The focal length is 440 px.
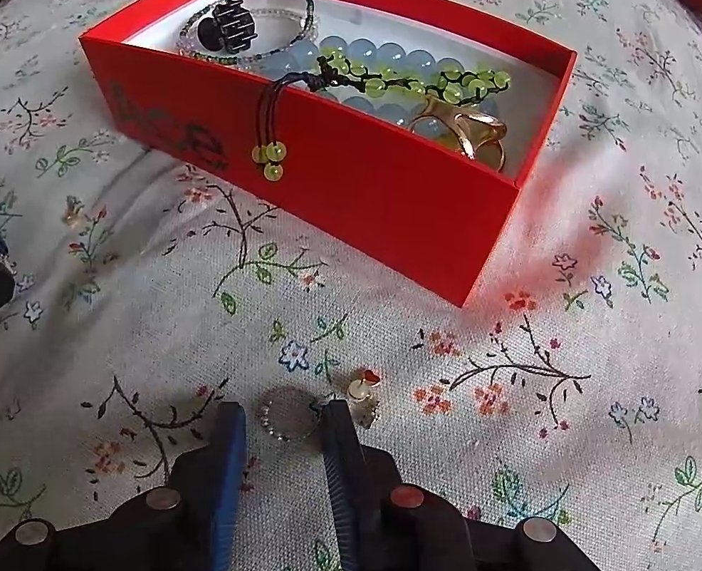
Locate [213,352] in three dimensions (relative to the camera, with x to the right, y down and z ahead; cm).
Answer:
(-4.1, 2.0, 12.5)

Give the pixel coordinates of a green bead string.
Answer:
(394,81)

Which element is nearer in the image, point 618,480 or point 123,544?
point 123,544

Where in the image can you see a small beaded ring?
(286, 415)

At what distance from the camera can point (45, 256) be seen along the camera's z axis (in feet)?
0.49

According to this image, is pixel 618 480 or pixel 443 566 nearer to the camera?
pixel 443 566

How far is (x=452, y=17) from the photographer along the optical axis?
148mm

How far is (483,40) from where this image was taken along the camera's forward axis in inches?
5.84

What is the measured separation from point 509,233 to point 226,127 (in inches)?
4.24

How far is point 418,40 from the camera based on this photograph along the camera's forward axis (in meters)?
0.15

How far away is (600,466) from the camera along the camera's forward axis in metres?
0.11

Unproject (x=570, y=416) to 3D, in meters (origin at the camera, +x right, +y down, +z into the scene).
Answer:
(0.070, 0.039, 0.121)

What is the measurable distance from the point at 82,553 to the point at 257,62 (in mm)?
163

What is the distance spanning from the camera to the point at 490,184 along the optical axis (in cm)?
9.5

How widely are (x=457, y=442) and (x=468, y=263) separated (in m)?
0.05

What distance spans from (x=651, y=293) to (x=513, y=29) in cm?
11.2

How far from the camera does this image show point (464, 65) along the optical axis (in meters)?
0.15

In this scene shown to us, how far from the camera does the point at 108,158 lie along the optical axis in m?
0.18

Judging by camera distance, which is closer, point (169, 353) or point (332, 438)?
point (332, 438)
